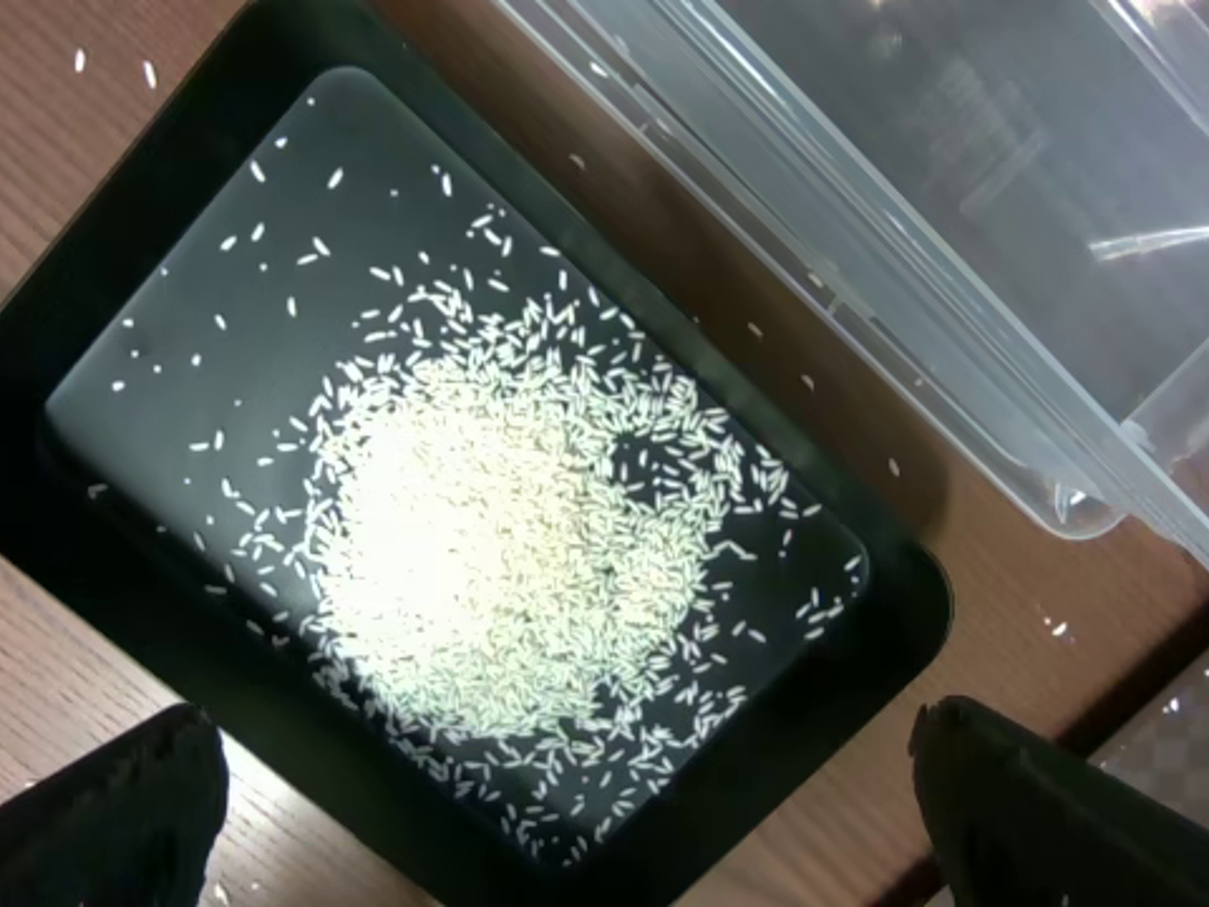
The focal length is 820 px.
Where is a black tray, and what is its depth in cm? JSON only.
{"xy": [6, 482], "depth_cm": 25.8}
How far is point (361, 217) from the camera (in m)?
0.26
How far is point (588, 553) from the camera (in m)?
0.28
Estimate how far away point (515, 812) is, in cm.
29.9
